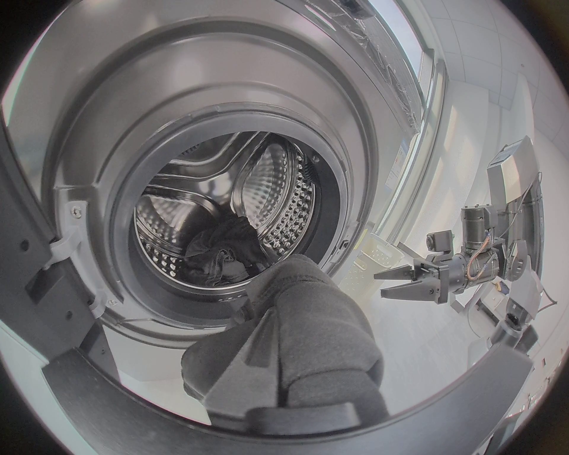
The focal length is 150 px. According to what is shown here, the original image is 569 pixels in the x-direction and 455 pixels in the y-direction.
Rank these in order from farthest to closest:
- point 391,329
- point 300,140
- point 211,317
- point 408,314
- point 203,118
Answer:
point 408,314, point 391,329, point 211,317, point 300,140, point 203,118

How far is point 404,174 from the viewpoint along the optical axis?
1.542 meters

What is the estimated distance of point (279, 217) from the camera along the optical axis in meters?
0.533

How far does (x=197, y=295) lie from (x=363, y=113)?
377 millimetres

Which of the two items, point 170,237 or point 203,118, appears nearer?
point 203,118

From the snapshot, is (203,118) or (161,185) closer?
(203,118)

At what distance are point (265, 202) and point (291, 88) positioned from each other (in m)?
0.409

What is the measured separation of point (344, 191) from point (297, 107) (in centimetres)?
12.9

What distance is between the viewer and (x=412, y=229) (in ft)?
6.074

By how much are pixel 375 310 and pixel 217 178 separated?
1030mm

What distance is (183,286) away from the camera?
0.228m

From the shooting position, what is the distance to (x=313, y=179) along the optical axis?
23.6 centimetres

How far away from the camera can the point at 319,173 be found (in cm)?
21.8

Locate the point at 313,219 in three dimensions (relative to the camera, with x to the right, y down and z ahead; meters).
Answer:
(0.057, -0.015, 0.306)

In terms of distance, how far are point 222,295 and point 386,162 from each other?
39.6 cm

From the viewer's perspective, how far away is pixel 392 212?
1.768m

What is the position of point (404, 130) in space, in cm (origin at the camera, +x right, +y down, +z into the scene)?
(22.2, -18.0, 20.9)

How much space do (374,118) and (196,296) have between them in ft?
1.291

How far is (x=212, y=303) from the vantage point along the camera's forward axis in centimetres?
25.5

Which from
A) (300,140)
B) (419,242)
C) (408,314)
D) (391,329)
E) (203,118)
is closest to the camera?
(203,118)

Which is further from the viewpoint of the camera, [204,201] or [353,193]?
[204,201]

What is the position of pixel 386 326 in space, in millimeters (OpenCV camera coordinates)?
(565, 558, 666)

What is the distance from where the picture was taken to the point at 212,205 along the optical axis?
39.4 cm
